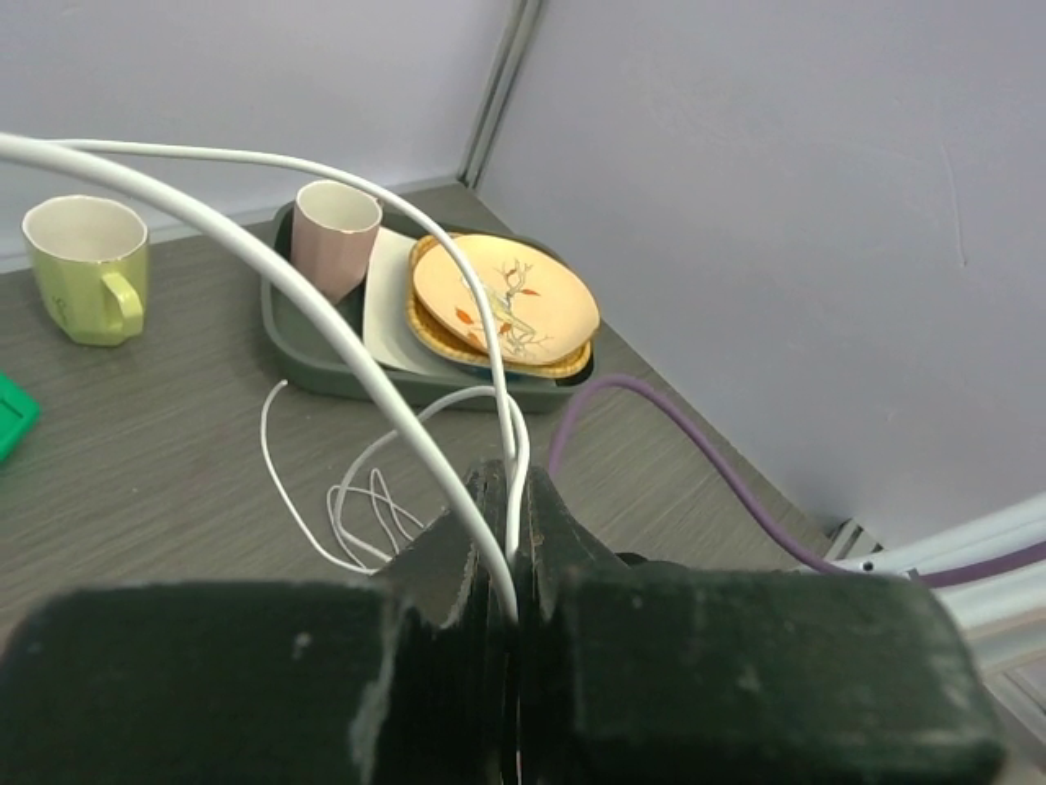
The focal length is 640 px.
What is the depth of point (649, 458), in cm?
72.9
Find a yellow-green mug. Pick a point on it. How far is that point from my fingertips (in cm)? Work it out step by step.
Where the fingertips would meet: pixel (510, 474), depth ≈ 14.9 cm
Yellow-green mug: pixel (85, 241), depth ≈ 53.6 cm
Forward = object depth - fingertip depth = 53.6 - 14.9 = 38.7 cm
Right of the fingertips ≈ -36.7 cm
Down from the fingertips ≈ -14.9 cm
Straight-line distance = √(forward² + right² + down²) = √(38.7² + (-36.7)² + (-14.9)²) = 55.4 cm
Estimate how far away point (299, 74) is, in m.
0.684
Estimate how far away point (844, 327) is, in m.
0.705
